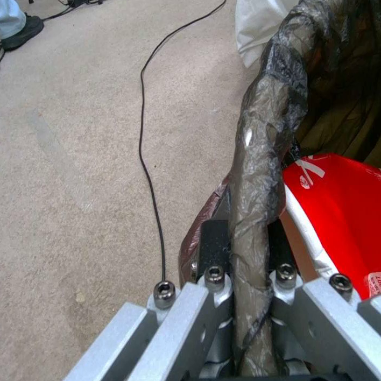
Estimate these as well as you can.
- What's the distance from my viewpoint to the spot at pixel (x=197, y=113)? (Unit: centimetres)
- Depth: 69.5 centimetres.
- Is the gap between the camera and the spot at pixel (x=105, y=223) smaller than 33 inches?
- Yes.
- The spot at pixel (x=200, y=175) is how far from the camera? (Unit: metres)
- The depth is 0.569 metres.
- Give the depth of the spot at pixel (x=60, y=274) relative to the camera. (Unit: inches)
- 20.3 inches, roughly.
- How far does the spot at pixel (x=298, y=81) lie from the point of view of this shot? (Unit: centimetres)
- About 15.2 centimetres.
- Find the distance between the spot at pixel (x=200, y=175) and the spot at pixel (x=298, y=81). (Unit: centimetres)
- That's roughly 42.0 centimetres.
